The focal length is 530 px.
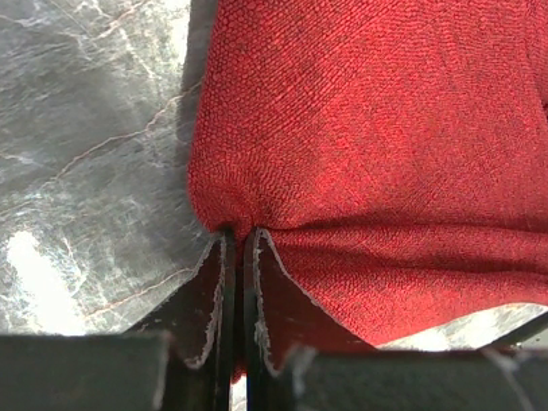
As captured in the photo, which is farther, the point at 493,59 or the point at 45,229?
the point at 493,59

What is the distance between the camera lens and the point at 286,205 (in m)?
0.144

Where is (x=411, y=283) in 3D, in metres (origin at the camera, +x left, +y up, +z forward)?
(-0.045, -0.025, 0.176)

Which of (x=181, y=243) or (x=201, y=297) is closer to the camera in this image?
(x=201, y=297)

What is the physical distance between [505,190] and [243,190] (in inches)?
4.32

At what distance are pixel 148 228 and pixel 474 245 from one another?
0.120 metres

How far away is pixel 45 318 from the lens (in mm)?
140

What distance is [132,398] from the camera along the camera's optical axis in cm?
3.2

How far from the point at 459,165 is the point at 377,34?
0.067 meters

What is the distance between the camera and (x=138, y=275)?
0.146m

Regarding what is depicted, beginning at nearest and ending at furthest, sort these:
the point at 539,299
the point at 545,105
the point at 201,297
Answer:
the point at 201,297 < the point at 545,105 < the point at 539,299

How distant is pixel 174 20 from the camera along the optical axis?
0.105 meters

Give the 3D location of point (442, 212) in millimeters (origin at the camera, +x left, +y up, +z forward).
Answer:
(-58, -2, 186)

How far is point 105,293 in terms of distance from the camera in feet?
0.475

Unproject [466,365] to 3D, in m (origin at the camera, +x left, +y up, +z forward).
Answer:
(-0.012, -0.010, 0.034)

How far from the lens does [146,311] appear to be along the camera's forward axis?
0.515 feet

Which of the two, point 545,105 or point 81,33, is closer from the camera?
point 81,33

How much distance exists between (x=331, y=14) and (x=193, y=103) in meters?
0.037

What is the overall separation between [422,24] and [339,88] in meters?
0.026

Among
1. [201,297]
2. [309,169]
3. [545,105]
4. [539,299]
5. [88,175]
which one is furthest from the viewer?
[539,299]

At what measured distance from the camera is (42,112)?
10.4cm

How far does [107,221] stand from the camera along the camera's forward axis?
0.129 m

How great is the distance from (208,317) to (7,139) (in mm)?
57
